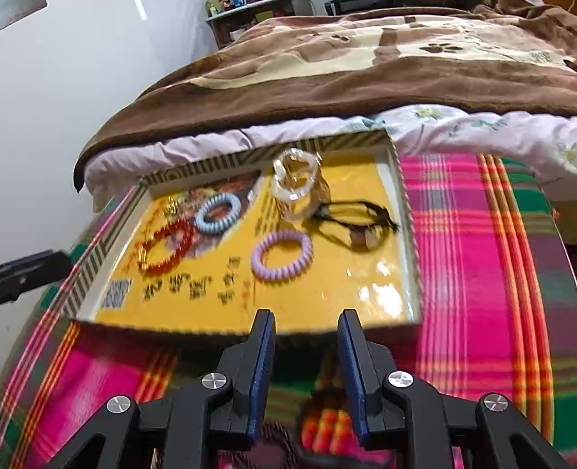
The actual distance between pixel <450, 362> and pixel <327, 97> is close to 582 millimeters.
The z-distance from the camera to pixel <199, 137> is 635 millimeters.
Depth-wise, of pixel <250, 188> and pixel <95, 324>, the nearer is pixel <95, 324>.
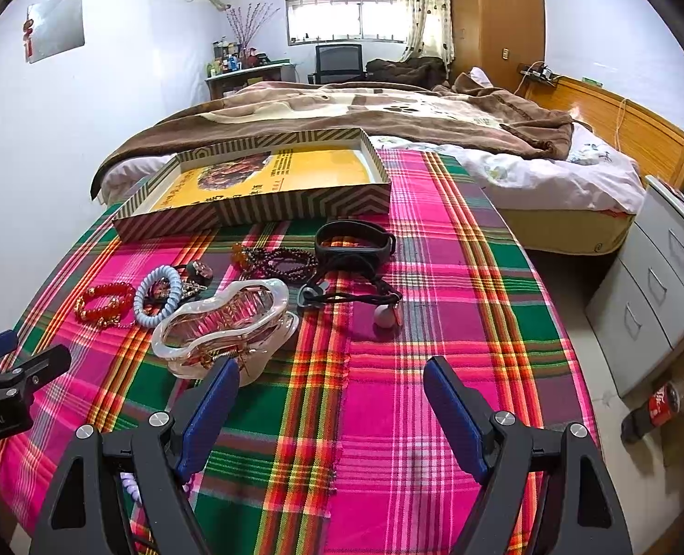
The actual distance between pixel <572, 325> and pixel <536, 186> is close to 528 millimeters.
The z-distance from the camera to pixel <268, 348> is 158 millimeters.
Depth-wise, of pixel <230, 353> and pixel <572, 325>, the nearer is pixel <230, 353>.
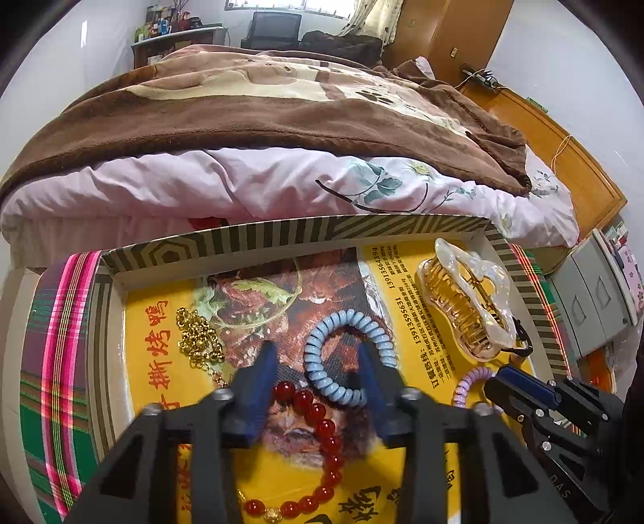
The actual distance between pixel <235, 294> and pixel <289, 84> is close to 678 millimeters.
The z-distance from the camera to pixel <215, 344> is 126 millimeters.
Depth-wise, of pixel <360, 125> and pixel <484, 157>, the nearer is pixel <360, 125>.
